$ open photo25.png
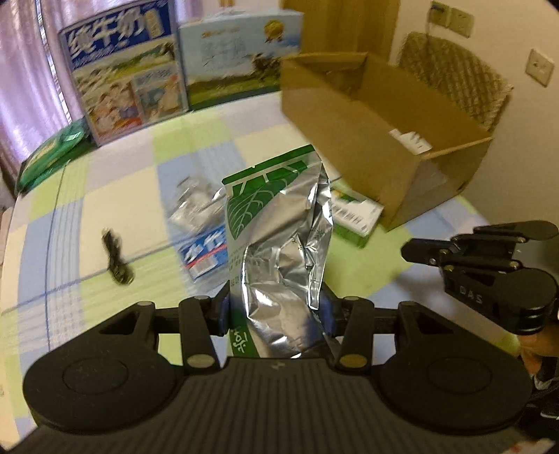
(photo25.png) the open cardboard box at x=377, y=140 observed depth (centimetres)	27.6
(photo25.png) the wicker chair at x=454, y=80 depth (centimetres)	57.8
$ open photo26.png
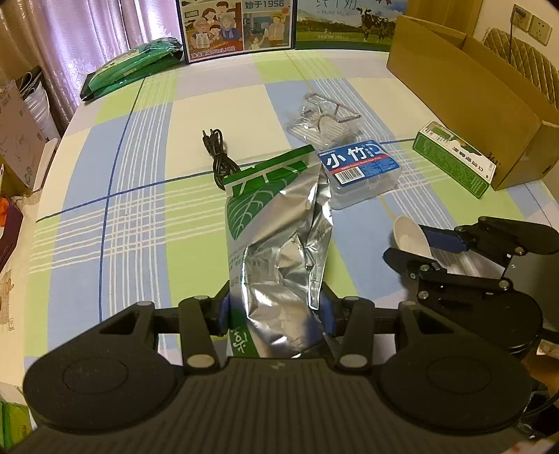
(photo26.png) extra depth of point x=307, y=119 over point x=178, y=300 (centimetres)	9.9
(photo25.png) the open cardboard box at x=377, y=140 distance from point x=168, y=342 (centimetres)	32.1
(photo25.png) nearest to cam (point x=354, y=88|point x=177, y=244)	point x=177, y=244
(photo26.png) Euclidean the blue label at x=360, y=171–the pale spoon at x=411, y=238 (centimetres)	7.6
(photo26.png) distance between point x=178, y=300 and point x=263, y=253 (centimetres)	10.7
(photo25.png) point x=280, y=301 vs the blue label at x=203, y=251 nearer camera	point x=280, y=301
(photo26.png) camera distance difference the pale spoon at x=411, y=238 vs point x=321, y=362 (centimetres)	14.5
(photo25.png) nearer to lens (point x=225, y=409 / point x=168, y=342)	point x=225, y=409
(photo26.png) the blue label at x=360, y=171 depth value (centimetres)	23.0
